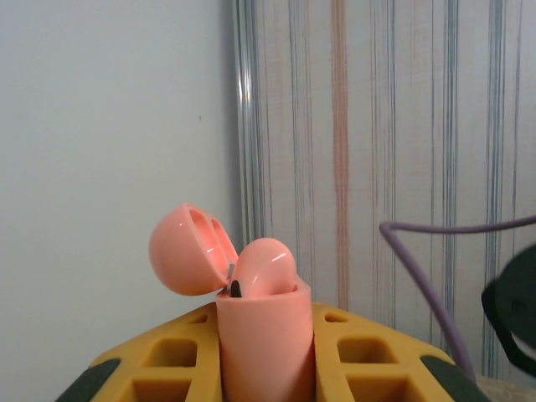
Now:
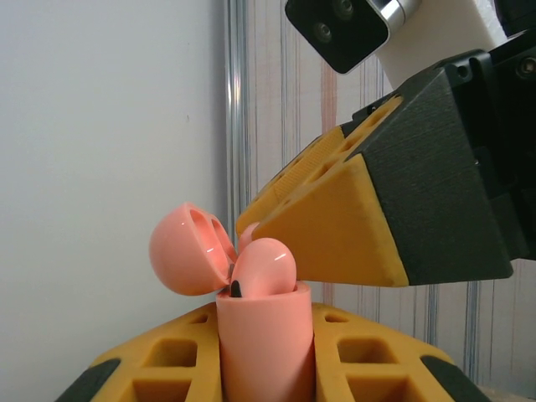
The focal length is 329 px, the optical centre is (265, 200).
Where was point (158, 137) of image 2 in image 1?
[172, 138]
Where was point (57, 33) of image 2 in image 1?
[72, 41]
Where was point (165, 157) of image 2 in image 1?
[179, 157]
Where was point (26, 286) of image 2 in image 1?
[52, 286]
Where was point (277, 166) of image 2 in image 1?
[290, 163]
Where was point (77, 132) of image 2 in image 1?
[94, 137]
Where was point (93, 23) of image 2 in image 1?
[106, 30]
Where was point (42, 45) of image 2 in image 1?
[59, 54]
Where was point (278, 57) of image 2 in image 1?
[288, 54]
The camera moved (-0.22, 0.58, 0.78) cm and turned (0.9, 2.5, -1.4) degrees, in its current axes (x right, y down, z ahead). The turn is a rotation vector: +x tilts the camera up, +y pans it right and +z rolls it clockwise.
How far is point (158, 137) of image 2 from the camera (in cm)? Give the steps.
In image 1: (172, 138)
Lens distortion: small
Without the rotation = (172, 138) rotated by (-0.9, -2.5, 1.4) degrees = (158, 140)
Parallax in y = 140 - 137 = 3 px, too small to triangulate
Depth by eye ~ 73.4 cm
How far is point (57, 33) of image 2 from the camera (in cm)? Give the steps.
In image 1: (72, 41)
Lens distortion: small
Without the rotation = (72, 41) rotated by (-0.9, -2.5, 1.4) degrees = (58, 38)
Parallax in y = 38 - 33 = 5 px, too small to triangulate
Depth by eye ~ 53.5 cm
